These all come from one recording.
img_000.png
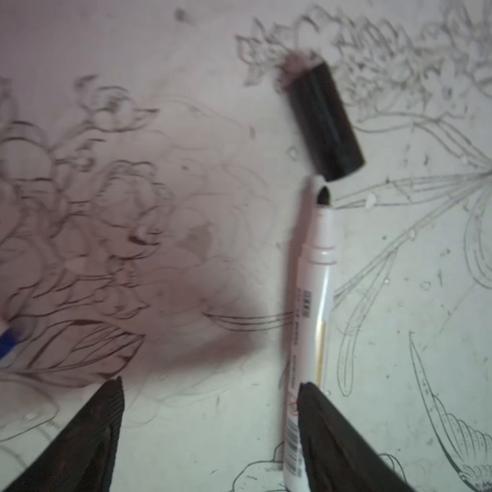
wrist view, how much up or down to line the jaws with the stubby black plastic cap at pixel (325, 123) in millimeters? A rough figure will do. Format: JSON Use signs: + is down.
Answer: {"down_mm": -79}
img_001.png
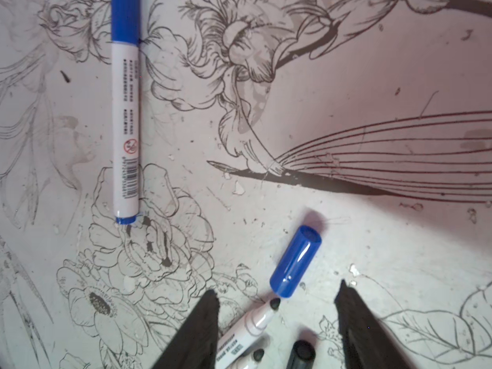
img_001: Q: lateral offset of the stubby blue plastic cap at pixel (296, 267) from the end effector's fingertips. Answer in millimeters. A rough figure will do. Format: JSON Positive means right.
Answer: {"right_mm": 11}
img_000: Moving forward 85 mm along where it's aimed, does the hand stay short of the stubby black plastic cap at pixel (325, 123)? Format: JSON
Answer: {"estimate": false}
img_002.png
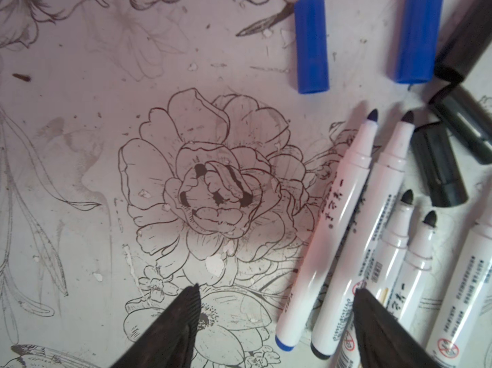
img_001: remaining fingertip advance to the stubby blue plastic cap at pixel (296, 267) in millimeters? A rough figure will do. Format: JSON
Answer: {"estimate_mm": 33}
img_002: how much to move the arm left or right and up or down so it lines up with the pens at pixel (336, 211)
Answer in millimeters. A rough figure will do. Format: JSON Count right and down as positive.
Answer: {"right_mm": 30, "down_mm": -22}
